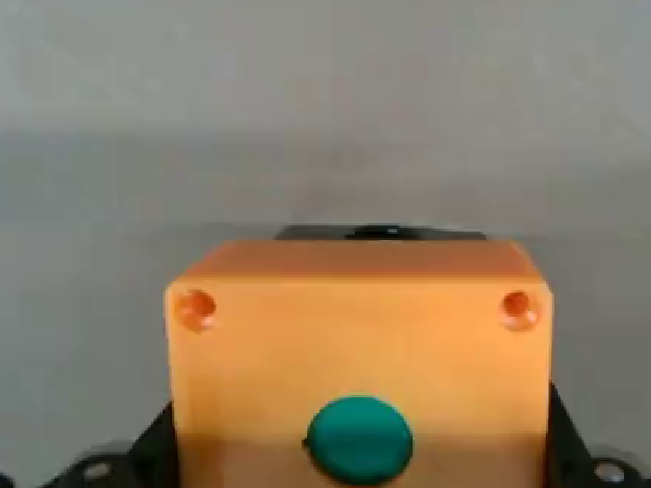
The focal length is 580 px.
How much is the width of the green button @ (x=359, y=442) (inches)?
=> 0.9 inches
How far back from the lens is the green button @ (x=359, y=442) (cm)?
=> 11.8 centimeters
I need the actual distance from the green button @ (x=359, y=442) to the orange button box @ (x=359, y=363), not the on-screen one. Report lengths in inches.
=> 0.7 inches
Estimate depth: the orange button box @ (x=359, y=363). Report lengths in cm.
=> 11.6 centimeters
